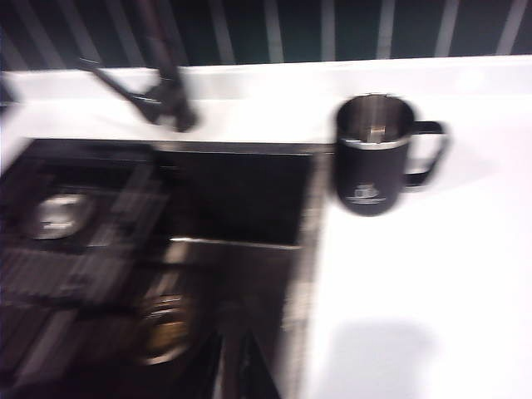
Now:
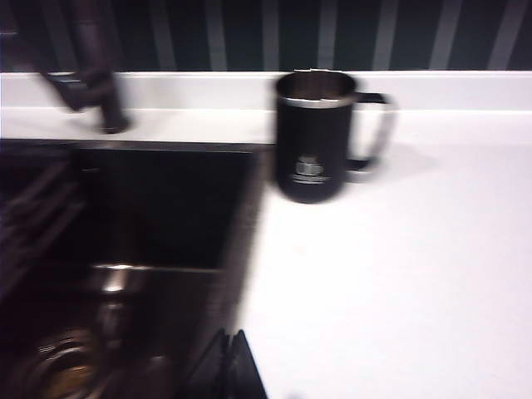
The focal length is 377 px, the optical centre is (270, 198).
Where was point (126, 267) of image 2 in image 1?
[201, 240]
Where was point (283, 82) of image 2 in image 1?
[343, 108]
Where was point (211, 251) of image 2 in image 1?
[274, 231]
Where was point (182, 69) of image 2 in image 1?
[242, 62]
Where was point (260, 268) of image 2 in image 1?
[324, 283]
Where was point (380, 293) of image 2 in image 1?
[426, 312]
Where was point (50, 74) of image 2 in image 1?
[131, 93]
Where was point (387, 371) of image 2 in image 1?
[428, 384]
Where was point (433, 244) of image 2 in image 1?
[478, 264]
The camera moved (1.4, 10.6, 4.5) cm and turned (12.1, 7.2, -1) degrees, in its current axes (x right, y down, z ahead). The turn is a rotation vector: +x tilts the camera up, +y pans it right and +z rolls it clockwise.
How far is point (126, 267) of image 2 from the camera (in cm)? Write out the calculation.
In image 1: (201, 240)
Lens distortion: small
With the camera's turn undone = (201, 240) rotated by (-12.1, -7.2, 1) degrees = (144, 325)
Disparity in y = 325 - 267 = 58 px
Pixels from centre = 325 - 198 = 127 px
Depth = (focal length × move down - pixels from centre × move ahead) / disparity = (377 × 10.6 - 127 × 4.5) / 58 = (3996.2 - 571.5) / 58 = 3424.7 / 58 = 59.0 cm
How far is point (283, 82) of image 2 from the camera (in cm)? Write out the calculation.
In image 1: (343, 108)
Lens distortion: small
With the camera's turn undone = (343, 108) rotated by (-12.1, -7.2, 1) degrees = (294, 191)
Disparity in y = 191 - 82 = 109 px
Pixels from centre = 191 - 198 = -7 px
Depth = (focal length × move down - pixels from centre × move ahead) / disparity = (377 × 10.6 - (-7) × 4.5) / 109 = (3996.2 - (-31.5)) / 109 = 4027.7 / 109 = 37.0 cm
